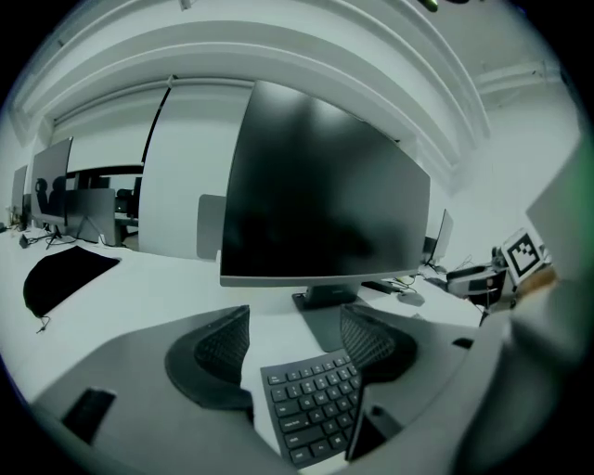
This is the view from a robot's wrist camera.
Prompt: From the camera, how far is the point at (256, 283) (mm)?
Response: 195 millimeters.

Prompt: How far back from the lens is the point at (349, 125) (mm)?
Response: 206 millimeters.

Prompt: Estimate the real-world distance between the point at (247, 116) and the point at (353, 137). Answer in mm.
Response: 181 millimeters.

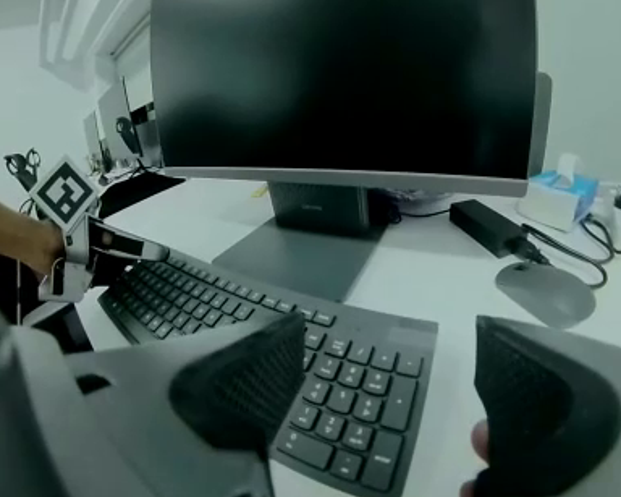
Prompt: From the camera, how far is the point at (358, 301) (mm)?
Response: 266 millimeters.

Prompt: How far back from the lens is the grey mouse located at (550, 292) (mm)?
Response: 179 millimeters.

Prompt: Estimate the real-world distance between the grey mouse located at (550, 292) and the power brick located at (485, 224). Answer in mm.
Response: 132 millimeters.

